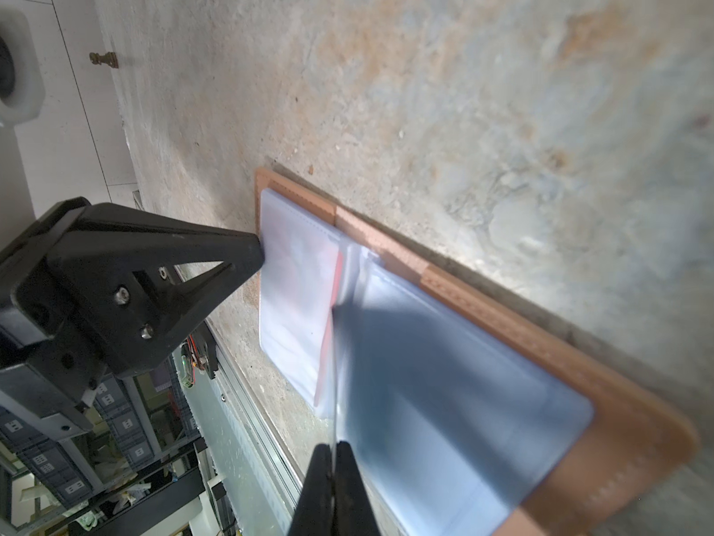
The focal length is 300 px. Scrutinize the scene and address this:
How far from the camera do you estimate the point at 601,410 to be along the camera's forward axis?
6.7 centimetres

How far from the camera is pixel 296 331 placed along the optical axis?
0.158 metres

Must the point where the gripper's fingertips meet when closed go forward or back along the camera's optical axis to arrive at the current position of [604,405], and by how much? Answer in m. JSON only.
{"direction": "back", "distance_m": 0.024}

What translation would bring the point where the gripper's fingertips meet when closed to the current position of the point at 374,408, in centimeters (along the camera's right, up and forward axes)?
(1.7, 0.2, 3.2)

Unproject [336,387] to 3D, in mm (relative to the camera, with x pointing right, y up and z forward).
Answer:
(-10, -53, 136)

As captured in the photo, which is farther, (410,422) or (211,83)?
(211,83)

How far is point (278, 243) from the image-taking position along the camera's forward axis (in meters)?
0.147

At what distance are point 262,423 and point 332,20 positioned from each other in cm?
27.9

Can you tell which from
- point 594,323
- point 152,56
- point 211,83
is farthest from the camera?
point 152,56

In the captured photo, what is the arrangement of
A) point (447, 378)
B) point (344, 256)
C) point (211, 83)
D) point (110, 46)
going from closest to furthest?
point (447, 378) → point (344, 256) → point (211, 83) → point (110, 46)

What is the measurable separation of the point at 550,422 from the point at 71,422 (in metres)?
0.168

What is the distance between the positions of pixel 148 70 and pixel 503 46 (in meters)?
0.325

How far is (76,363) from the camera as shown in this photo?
4.27 inches

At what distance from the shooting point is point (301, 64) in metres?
0.113

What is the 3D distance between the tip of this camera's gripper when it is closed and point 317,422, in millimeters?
94

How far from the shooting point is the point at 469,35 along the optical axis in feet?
0.234

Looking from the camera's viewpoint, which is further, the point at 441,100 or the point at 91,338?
the point at 91,338

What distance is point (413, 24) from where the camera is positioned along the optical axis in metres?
0.080

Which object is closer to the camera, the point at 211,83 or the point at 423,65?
the point at 423,65

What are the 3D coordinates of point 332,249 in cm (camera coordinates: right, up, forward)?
(-1.0, 0.6, 11.9)

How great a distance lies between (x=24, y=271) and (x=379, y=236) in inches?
4.93

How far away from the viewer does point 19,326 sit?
0.297 feet

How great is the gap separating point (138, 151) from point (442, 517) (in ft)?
1.703

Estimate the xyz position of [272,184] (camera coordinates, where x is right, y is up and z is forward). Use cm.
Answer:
(-4.2, 3.8, 14.7)

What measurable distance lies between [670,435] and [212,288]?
0.485 ft

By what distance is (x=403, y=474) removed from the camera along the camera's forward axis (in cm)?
11.8

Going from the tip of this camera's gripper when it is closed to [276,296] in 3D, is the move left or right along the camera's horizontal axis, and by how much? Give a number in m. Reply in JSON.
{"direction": "left", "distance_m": 0.035}
